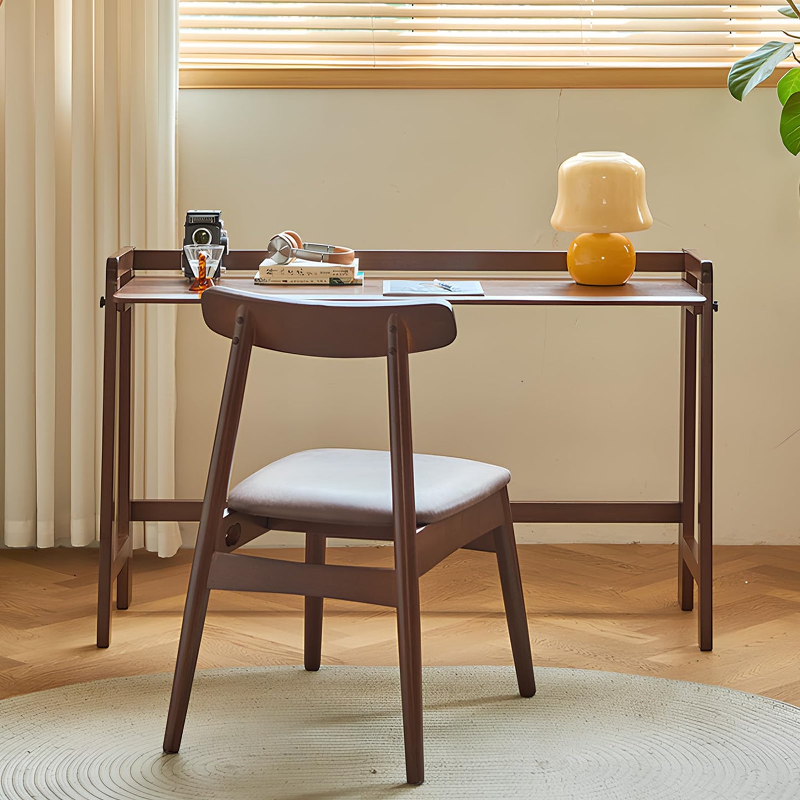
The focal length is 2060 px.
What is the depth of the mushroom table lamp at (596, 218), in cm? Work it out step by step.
Edges: (601, 151), (601, 286)
Physical size parallel to the image plane ≈ 28.5 cm
Size in the image = 286 - 151 = 135 px
Distance from the camera = focal length · physical size / size in the image = 2060 · 28.5 / 135 = 434.9 cm
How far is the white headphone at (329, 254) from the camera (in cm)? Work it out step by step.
Edges: (266, 251), (354, 251)
Physical size parallel to the image plane ≈ 19.3 cm
Size in the image = 354 - 266 = 88 px
Distance from the camera = focal length · physical size / size in the image = 2060 · 19.3 / 88 = 451.8 cm
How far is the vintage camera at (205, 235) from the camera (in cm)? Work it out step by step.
Edges: (216, 210), (214, 279)
Physical size parallel to the image plane ≈ 15.0 cm
Size in the image = √((216 - 214)² + (279 - 210)²) = 69 px
Distance from the camera = focal length · physical size / size in the image = 2060 · 15.0 / 69 = 447.8 cm
